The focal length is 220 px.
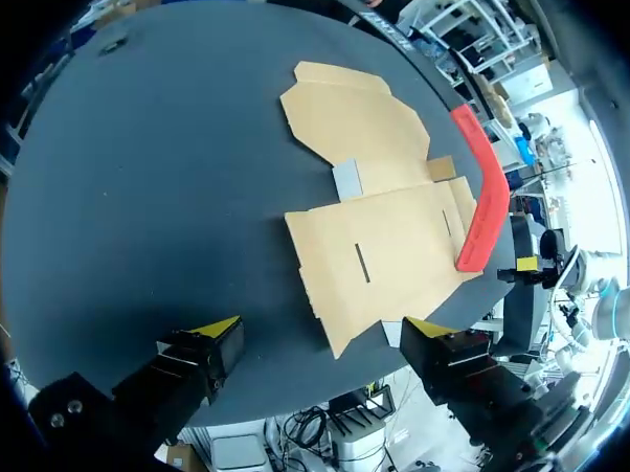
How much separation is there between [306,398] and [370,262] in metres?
0.165

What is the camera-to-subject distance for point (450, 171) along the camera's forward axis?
29.1 cm

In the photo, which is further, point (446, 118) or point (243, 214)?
point (446, 118)

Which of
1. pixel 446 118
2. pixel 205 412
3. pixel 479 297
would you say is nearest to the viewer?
pixel 205 412

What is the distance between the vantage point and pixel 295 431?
70.1 cm

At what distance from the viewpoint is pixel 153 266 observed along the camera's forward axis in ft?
0.493

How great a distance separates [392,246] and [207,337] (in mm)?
229

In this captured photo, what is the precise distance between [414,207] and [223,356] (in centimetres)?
29.1

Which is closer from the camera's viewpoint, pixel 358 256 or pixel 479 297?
pixel 358 256

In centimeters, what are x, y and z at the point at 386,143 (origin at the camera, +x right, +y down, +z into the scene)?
(10.2, -13.4, 28.8)

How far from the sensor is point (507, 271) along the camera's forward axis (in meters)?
0.319

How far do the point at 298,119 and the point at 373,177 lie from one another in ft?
0.378

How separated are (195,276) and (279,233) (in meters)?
0.087

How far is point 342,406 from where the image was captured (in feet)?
2.736

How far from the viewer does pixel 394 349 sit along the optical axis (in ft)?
0.766

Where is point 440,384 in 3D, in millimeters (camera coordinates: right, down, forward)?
(48, 57, 61)

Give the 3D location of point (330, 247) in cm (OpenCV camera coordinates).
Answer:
(1.5, 1.2, 22.0)

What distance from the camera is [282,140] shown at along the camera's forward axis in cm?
22.1

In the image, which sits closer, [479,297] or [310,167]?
[310,167]

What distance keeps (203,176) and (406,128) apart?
0.320 meters

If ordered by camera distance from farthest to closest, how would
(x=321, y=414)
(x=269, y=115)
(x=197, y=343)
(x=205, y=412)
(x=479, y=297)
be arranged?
(x=321, y=414), (x=479, y=297), (x=269, y=115), (x=205, y=412), (x=197, y=343)

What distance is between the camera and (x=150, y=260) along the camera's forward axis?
150mm

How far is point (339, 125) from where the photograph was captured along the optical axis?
0.844 ft
